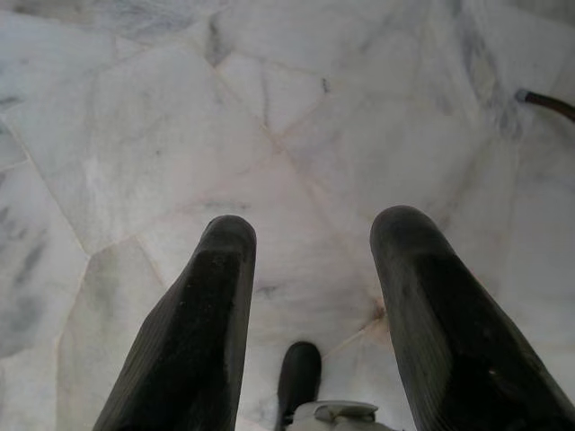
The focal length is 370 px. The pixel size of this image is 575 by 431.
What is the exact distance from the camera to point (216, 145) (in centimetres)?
72.2

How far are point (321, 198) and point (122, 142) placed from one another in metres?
0.401

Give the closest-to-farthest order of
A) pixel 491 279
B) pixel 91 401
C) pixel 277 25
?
pixel 91 401
pixel 491 279
pixel 277 25

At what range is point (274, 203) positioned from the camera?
27.77 inches

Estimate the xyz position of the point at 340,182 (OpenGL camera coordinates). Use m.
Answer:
(0.103, 0.059, -0.725)

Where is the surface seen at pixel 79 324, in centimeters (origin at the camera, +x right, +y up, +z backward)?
(-36.9, -19.8, -64.2)

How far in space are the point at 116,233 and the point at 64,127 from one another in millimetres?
237

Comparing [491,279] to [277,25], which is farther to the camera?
[277,25]

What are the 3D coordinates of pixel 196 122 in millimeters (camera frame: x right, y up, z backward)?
(-184, 178, -728)

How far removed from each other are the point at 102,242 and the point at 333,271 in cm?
43.0

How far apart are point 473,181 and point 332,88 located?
0.353 m

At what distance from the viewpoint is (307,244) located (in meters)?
0.694

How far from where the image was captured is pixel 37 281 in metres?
0.649

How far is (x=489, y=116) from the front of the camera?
2.642 feet

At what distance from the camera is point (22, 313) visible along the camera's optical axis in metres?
0.637

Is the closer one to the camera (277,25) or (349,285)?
(349,285)

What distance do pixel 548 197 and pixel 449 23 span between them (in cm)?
45.4

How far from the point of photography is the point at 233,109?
0.739 metres

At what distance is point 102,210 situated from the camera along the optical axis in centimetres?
68.3

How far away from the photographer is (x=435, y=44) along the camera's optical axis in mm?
834

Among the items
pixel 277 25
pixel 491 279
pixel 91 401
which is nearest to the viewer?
pixel 91 401

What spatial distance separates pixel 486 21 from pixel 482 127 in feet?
0.908
